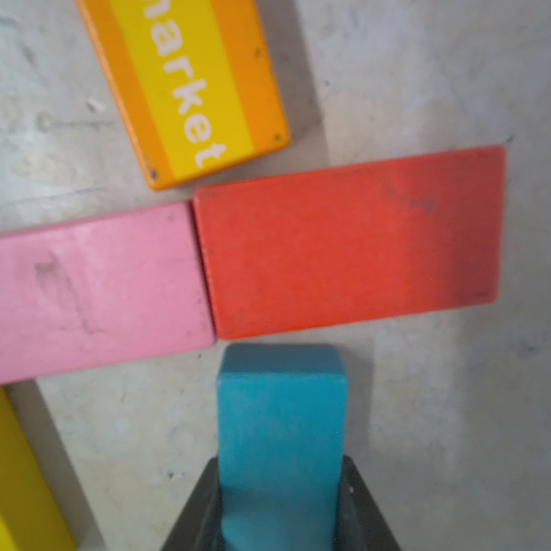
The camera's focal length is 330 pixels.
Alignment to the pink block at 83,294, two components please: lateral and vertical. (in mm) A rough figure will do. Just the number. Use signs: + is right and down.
[-41, -54]
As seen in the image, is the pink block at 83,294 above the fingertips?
yes
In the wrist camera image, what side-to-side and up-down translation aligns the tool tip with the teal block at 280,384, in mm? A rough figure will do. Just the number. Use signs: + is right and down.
[-1, -33]
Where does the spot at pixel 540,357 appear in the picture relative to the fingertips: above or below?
above
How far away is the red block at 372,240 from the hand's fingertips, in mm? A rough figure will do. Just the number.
66
